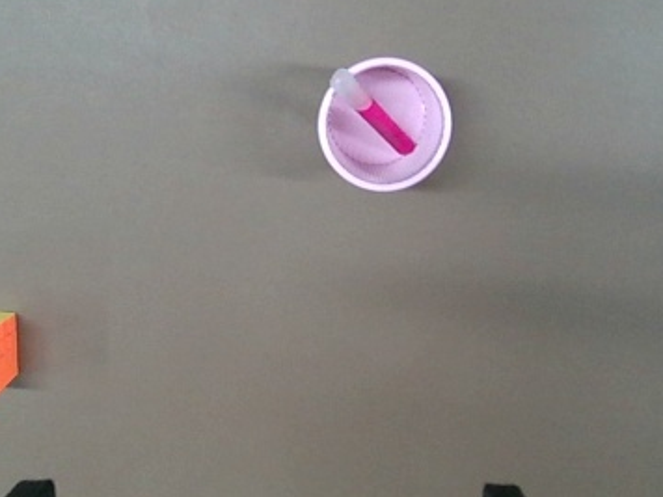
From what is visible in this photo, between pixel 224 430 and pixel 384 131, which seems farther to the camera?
pixel 224 430

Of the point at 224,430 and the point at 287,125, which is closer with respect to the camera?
the point at 287,125

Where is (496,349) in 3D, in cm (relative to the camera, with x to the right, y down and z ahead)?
(14.2, 8.7, 62.6)

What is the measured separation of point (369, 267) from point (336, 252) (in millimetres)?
31

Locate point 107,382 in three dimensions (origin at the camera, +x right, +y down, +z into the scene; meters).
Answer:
(-0.200, 0.120, 0.636)

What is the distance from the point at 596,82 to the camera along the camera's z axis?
57.2cm

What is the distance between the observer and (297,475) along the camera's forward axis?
65.6 cm

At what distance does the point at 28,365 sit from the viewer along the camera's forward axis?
633 mm

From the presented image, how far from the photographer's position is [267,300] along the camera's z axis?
0.616 meters

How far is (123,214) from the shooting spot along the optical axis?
0.600 metres

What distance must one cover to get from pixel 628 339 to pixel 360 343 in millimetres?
230

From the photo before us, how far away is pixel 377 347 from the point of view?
62.6 cm

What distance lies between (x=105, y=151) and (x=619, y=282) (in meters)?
0.441

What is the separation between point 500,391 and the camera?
0.636 meters

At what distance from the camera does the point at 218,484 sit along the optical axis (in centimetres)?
66.0

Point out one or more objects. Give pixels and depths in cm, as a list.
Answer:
- pink marker (375, 123): 52.1 cm

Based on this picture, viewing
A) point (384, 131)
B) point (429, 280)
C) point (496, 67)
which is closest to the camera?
point (384, 131)

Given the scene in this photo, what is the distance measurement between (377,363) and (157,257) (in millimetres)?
210
